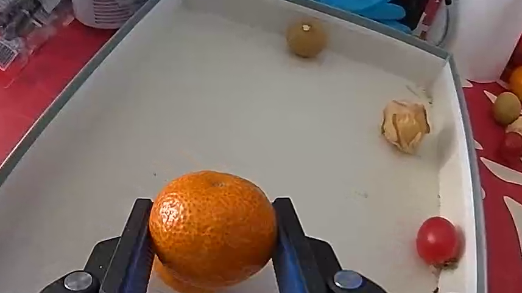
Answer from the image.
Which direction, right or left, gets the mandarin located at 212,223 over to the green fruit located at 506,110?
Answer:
right
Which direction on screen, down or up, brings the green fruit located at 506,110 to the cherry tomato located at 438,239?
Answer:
down
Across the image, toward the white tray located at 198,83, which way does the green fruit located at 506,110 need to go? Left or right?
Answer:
left
